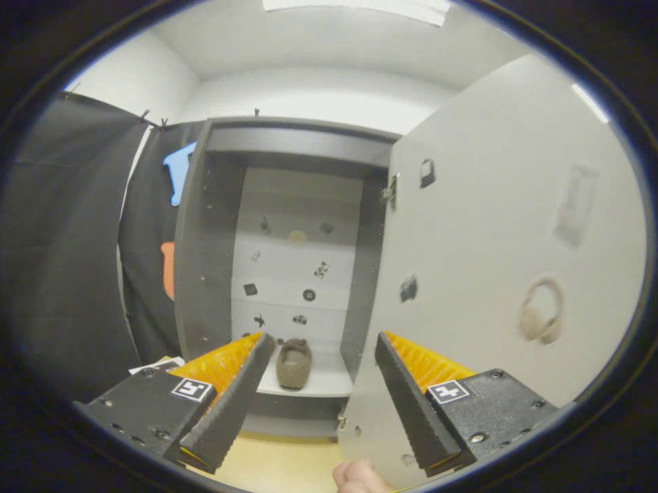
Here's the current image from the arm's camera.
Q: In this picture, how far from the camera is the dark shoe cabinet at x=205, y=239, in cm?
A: 40.5 cm.
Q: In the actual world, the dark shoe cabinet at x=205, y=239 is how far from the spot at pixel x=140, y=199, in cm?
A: 78.4 cm.
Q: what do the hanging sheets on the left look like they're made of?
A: They look like black fabric.
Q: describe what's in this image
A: A fisheye view past two black and orange-yellow gripper jaws shows an open grey cabinet with a brown shoe-like object inside, black drapes on the left and part of a hand at the bottom.
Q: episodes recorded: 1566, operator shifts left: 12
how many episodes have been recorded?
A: 1566 episodes
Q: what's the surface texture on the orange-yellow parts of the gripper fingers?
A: Ridged
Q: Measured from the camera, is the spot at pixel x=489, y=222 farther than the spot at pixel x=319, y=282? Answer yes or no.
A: No.
